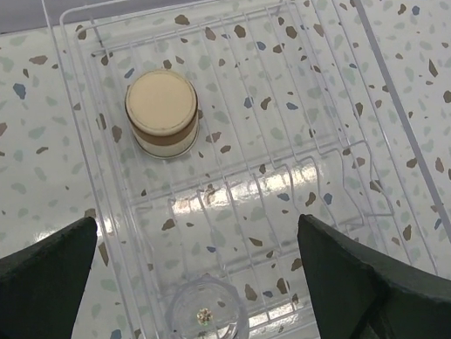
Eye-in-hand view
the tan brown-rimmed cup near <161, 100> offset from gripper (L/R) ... left by 4.1 centimetres
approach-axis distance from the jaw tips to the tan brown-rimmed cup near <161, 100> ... 17.2 centimetres
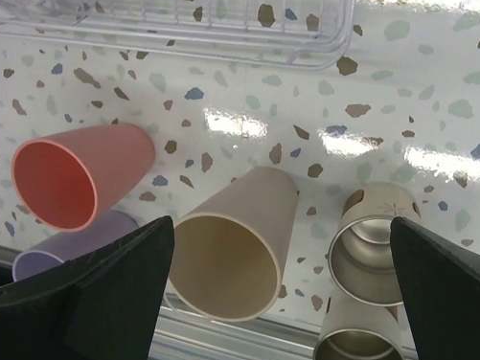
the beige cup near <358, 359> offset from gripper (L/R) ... right by 7.4 centimetres
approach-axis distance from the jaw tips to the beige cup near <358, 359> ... 1.8 centimetres
